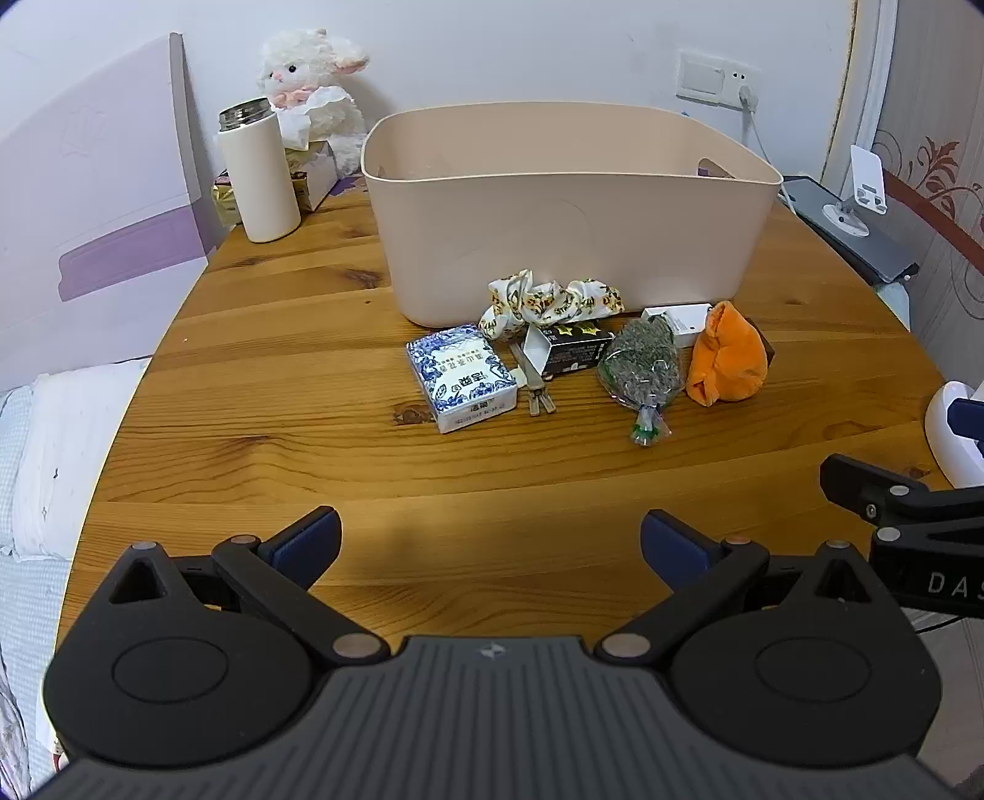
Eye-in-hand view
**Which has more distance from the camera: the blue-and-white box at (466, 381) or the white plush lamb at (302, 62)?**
The white plush lamb lies farther out.

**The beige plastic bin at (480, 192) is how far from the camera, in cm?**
It's 22.9 cm away.

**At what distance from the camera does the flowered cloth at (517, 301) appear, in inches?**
Estimated at 10.1 in.

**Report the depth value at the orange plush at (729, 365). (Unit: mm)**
249 mm, roughly.

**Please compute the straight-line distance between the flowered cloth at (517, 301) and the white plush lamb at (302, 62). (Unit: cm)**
Somewhere around 48.7 cm.

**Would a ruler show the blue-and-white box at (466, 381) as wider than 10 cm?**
No.

